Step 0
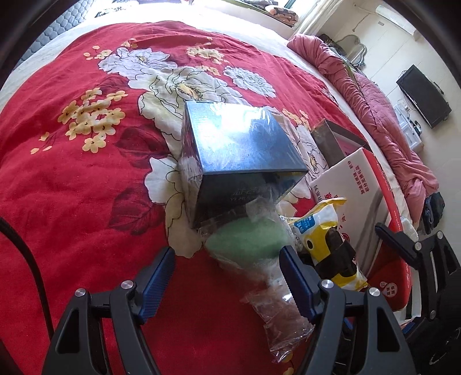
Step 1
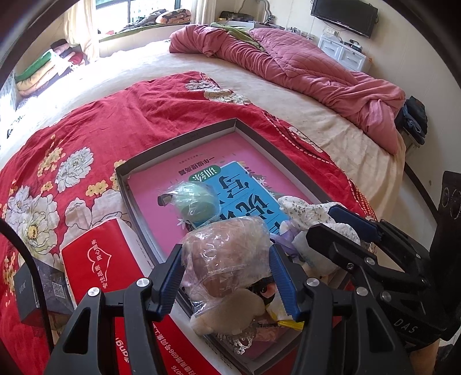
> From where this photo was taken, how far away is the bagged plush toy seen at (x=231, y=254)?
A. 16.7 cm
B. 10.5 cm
B
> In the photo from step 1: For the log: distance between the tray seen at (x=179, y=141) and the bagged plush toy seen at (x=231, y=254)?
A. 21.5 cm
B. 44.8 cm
A
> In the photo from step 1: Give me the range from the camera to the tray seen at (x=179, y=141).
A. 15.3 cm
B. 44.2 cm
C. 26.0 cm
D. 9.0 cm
C
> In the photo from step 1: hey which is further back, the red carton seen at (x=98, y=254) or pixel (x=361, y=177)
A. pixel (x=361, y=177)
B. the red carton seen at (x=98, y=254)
A
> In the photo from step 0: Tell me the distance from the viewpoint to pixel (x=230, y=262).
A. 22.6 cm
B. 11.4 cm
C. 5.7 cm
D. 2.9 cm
B
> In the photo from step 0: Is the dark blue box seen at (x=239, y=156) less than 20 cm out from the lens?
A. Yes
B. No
A
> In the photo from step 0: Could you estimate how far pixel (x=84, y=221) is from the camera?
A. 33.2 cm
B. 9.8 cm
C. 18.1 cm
B
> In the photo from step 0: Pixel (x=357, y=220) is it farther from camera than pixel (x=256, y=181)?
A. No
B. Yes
B
